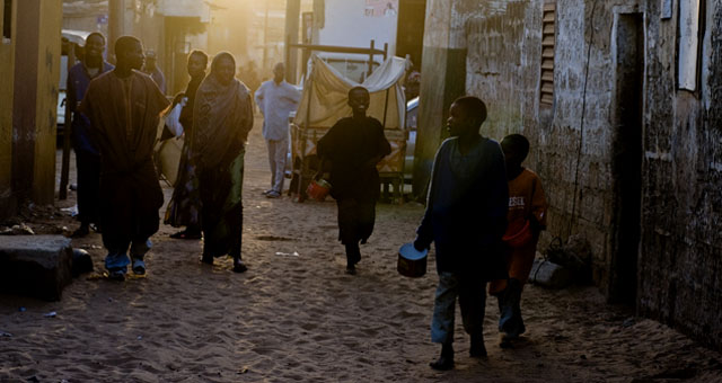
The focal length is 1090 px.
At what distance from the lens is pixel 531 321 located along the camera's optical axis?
24.8 ft

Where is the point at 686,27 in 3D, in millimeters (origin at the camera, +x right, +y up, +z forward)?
(1950, 983, 6523)

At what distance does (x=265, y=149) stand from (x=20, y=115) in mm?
13574

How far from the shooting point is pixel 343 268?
30.9ft

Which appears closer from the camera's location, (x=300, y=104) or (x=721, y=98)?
(x=721, y=98)

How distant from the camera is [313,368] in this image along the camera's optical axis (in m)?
5.99

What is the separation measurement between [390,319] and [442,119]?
23.0 ft

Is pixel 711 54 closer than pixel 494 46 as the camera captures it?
Yes

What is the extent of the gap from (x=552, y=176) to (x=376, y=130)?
162 centimetres

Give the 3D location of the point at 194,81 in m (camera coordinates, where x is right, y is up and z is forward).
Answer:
(-1.47, 0.97, 9.64)

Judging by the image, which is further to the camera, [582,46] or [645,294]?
[582,46]

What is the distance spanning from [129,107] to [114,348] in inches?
92.2

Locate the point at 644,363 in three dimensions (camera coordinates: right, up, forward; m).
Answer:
(1.62, -0.98, 6.23)

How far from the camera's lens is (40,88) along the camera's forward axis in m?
11.5

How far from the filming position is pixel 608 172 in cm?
816

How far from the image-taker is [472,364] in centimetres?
617

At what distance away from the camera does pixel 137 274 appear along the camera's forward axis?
820 centimetres

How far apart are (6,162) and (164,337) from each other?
462 centimetres

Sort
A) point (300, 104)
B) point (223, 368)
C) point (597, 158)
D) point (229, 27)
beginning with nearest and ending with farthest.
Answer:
point (223, 368) → point (597, 158) → point (300, 104) → point (229, 27)

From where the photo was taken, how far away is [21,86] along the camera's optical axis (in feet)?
35.7

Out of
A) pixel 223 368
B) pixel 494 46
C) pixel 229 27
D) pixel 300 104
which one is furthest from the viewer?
pixel 229 27

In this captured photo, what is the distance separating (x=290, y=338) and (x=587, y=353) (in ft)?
5.93

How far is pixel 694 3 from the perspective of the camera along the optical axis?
20.9 feet
